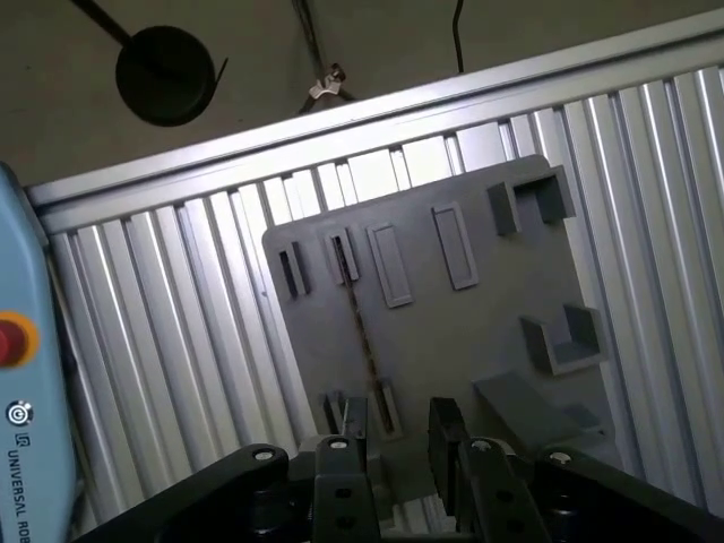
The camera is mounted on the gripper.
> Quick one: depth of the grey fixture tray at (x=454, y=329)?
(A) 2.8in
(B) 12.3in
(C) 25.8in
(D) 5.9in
B
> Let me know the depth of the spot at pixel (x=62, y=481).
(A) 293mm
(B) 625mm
A
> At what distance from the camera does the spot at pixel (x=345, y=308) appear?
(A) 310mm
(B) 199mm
A
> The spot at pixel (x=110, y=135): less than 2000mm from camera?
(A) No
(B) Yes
B
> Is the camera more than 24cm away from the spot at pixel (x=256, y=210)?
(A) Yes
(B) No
A
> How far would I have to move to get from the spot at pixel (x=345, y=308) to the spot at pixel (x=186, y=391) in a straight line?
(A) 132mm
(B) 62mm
A
